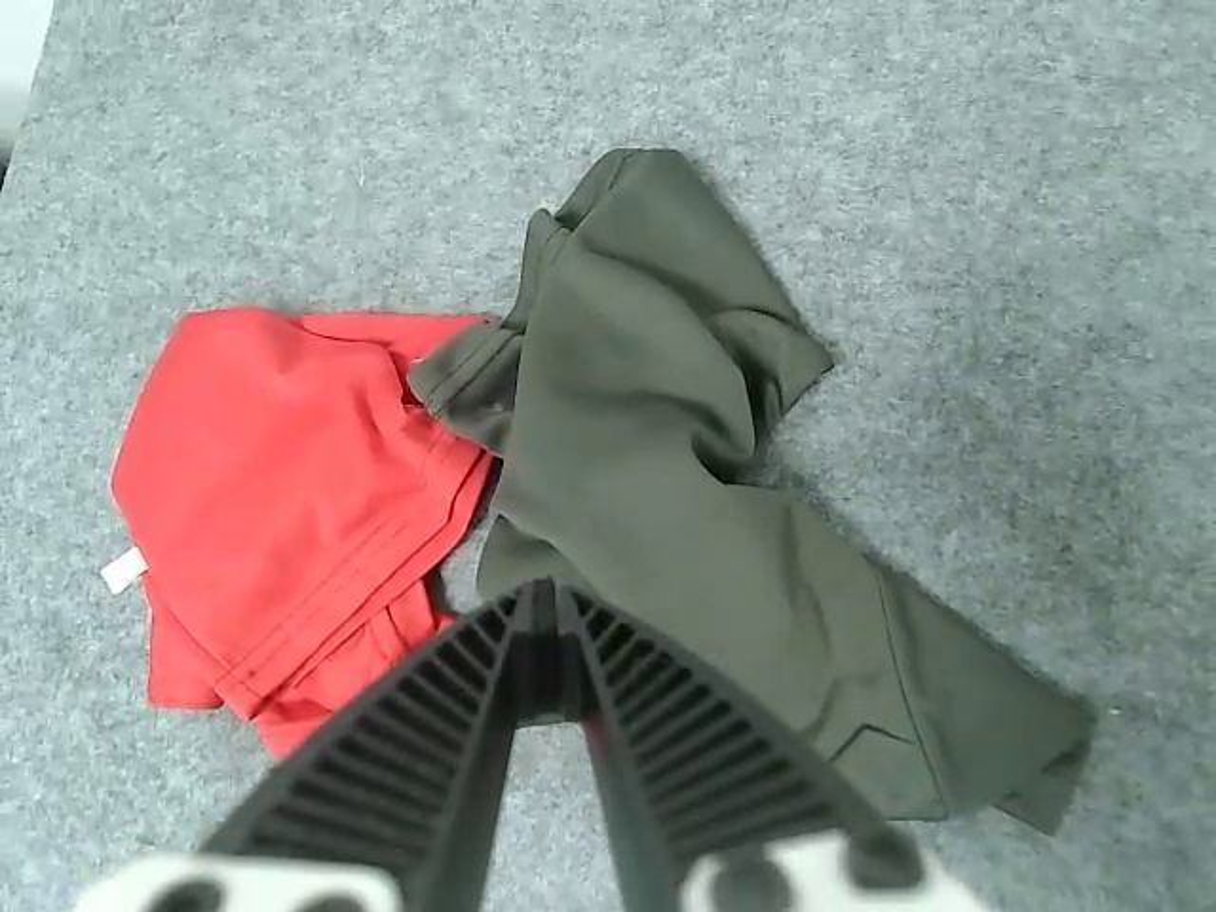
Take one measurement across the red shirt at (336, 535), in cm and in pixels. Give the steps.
Physical size ≈ 13.5 cm
Opposite edges: (128, 527), (462, 540)
Size in pixels = √((462 - 128)² + (540 - 527)²) = 334 px
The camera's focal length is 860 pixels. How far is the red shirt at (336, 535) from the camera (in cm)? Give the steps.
Distance from the camera = focal length × physical size / size in pixels = 860 × 13.5 / 334 = 34.8 cm
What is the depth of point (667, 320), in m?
0.309
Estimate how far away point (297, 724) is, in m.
0.339
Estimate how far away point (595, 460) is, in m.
0.278
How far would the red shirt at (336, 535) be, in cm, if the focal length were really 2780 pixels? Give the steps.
Distance from the camera = focal length × physical size / size in pixels = 2780 × 13.5 / 334 = 112.4 cm
